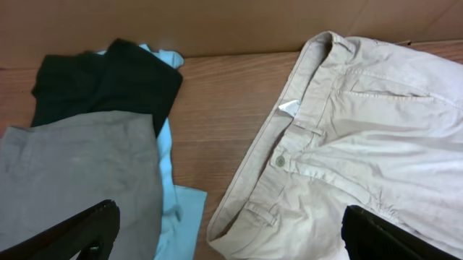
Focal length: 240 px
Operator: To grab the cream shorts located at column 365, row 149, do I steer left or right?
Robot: right
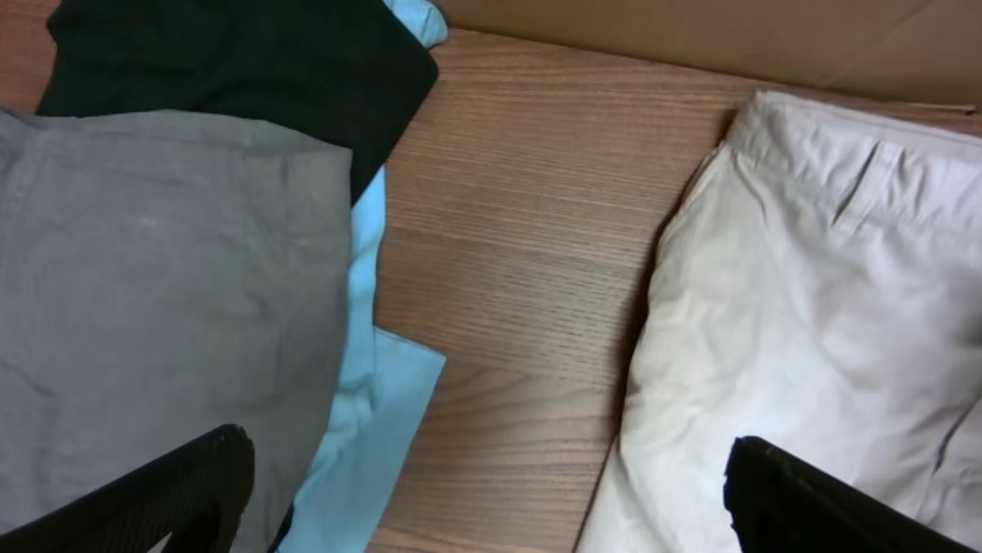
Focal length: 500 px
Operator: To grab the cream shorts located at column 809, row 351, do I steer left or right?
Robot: right
